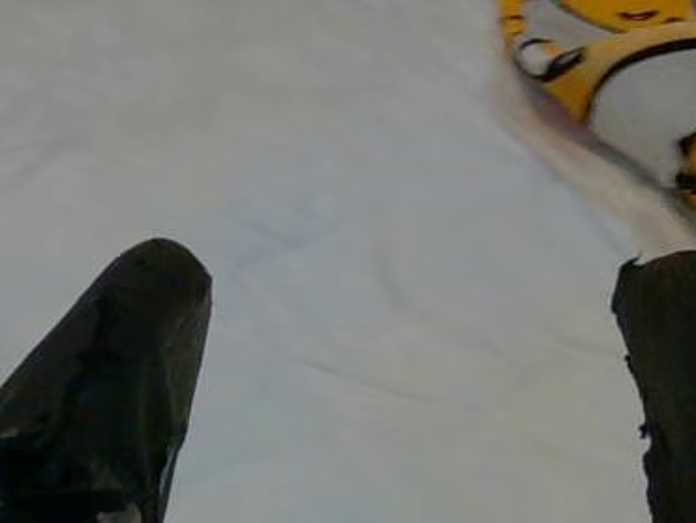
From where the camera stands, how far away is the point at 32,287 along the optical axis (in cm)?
35.0

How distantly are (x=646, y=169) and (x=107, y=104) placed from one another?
1.014 feet

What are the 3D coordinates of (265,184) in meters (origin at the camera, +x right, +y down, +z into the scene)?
(-0.044, -0.040, 0.403)

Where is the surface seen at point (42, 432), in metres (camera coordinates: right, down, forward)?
(-0.025, 0.014, 0.064)

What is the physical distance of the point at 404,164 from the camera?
0.414 metres

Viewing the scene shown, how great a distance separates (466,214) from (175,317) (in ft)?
1.009

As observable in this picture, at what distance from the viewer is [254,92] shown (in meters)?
0.466

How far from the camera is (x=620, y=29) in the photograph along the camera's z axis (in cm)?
48.2

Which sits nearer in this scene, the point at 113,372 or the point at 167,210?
the point at 113,372

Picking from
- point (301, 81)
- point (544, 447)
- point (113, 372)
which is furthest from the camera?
point (301, 81)

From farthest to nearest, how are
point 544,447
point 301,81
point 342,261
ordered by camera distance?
1. point 301,81
2. point 342,261
3. point 544,447

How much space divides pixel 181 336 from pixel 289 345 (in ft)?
0.778

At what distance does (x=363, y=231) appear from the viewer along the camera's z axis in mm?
377

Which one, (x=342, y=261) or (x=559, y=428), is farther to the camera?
(x=342, y=261)

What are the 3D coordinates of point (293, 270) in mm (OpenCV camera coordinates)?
(-26, 5, 358)

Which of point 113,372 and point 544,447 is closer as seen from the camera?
point 113,372

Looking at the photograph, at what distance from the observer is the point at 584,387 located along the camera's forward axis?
31.0 cm

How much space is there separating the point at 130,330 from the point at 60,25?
51.1 cm

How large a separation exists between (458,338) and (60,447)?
0.904ft

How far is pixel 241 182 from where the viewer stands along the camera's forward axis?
404 mm

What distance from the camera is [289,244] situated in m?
0.370

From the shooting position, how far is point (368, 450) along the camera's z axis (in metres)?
0.292

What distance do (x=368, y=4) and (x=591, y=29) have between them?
164 millimetres
